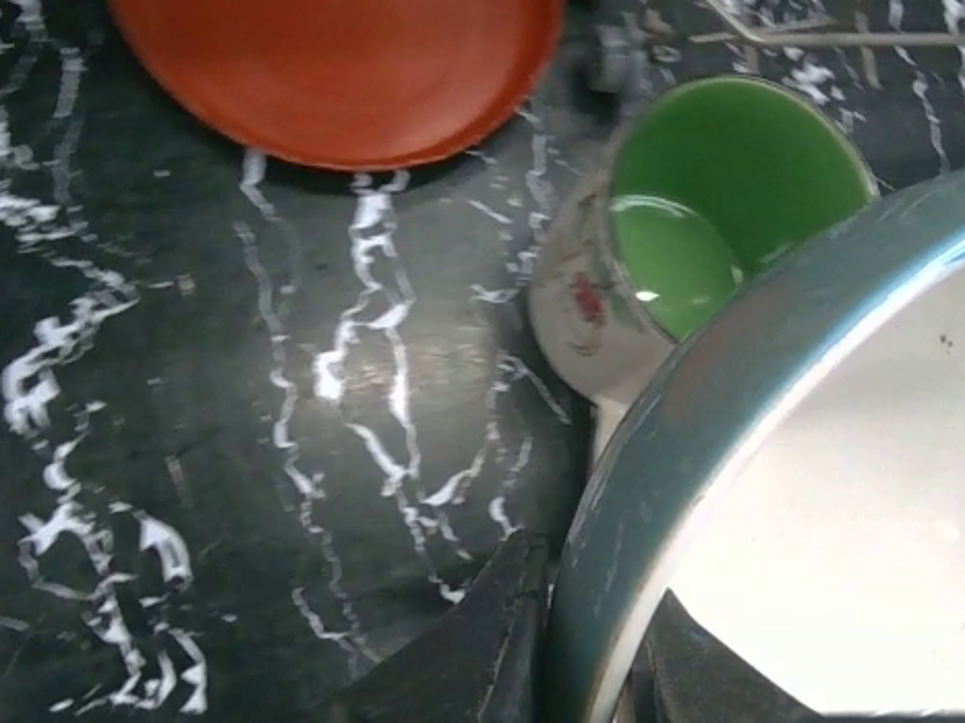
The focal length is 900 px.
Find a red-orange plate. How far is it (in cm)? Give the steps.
Pixel: (357, 54)
Opposite edges: (139, 58), (547, 58)
Span in the image = 547 - 139 = 408 px
Actual span ≈ 15.9 cm
Distance from the camera = focal length * actual span / span in the image = 900 * 15.9 / 408 = 35.1 cm
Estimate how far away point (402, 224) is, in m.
0.368
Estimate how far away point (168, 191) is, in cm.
34.3
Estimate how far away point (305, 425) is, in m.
0.351
